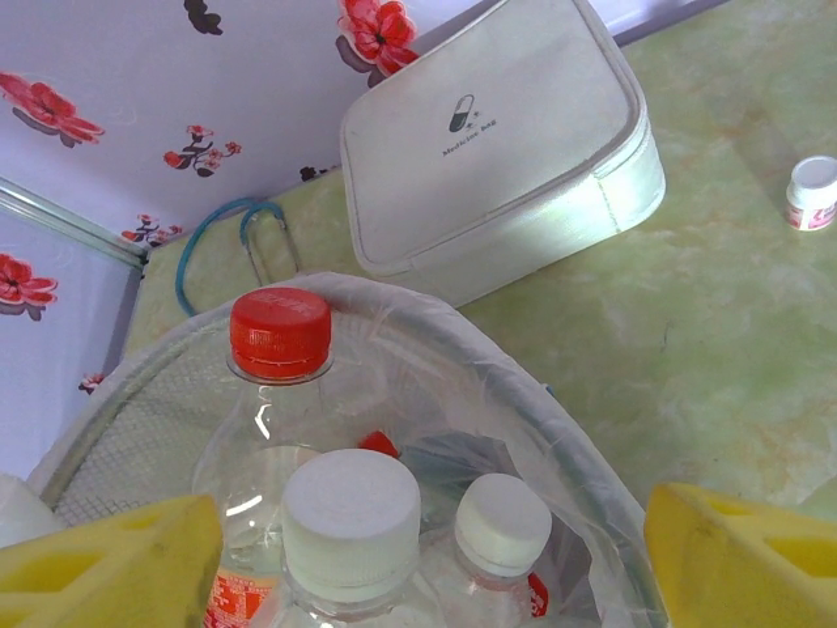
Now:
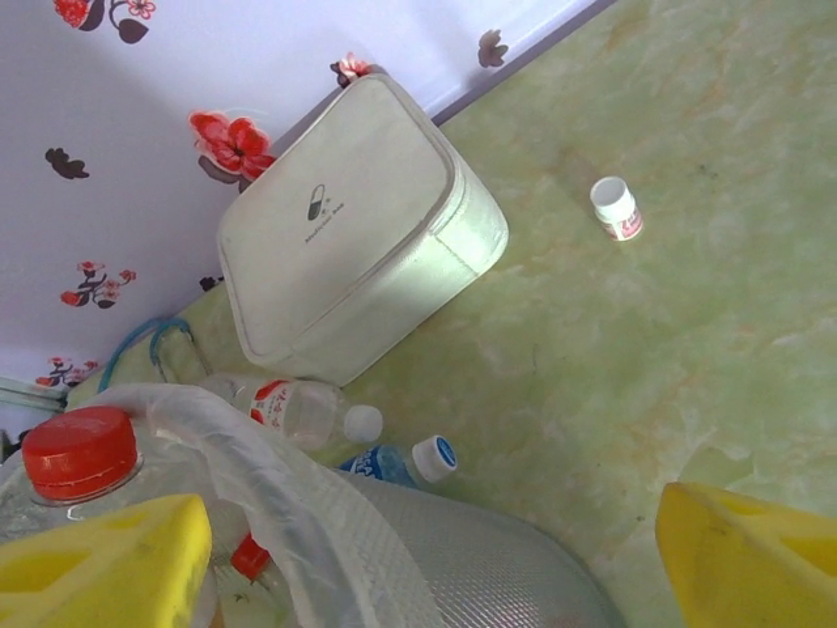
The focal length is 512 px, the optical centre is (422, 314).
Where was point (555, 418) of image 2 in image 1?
[676, 400]
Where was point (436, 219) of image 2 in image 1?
[605, 161]
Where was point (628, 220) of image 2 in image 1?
[825, 210]
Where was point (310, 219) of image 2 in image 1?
[452, 130]
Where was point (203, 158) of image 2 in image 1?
[341, 39]
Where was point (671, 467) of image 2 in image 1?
[802, 484]
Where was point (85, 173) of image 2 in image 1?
[219, 29]
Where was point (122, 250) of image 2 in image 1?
[234, 120]
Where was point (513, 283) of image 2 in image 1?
[657, 248]
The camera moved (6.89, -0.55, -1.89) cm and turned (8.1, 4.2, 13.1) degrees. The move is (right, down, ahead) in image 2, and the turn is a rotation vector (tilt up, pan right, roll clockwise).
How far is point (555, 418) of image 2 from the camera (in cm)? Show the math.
Match in image 1: (676, 400)
Lens distortion: small
Corrected for the turn = (676, 400) rotated by (-8.1, -4.2, -13.1) degrees = (658, 416)
Shift in x = 658 - 555 = 103 px
Pixels from centre = 658 - 422 = 236 px
Depth = (focal length × move right - pixels from centre × move ahead) / shift = (512 × 6.89 - 236 × (-1.89)) / 103 = (3527.68 - (-446.04)) / 103 = 3973.72 / 103 = 38.6 cm
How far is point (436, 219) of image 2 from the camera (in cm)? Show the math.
Match in image 1: (605, 161)
Lens distortion: small
Corrected for the turn = (605, 161) rotated by (-8.1, -4.2, -13.1) degrees = (529, 208)
Shift in x = 529 - 436 = 93 px
Pixels from centre = 529 - 422 = 107 px
Depth = (focal length × move right - pixels from centre × move ahead) / shift = (512 × 6.89 - 107 × (-1.89)) / 93 = (3527.68 - (-202.23)) / 93 = 3729.91 / 93 = 40.1 cm
